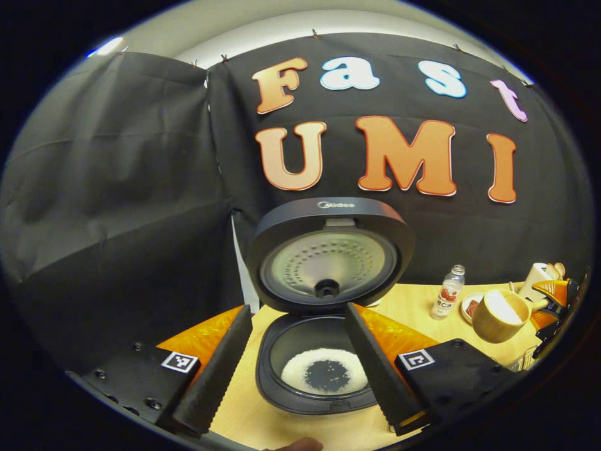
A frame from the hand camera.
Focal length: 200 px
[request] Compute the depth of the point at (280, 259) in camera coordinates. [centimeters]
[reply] 27.5 cm
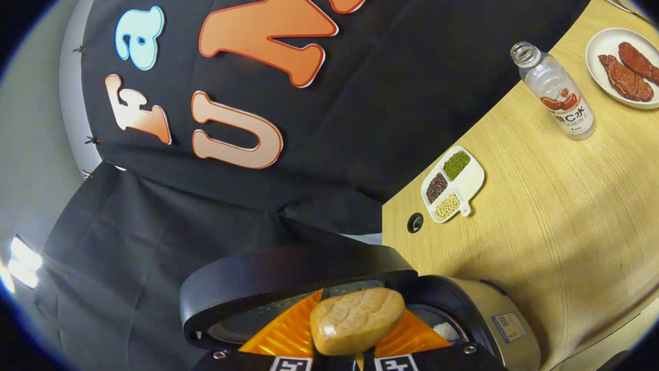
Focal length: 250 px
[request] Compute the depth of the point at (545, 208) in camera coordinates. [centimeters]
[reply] 26.4 cm
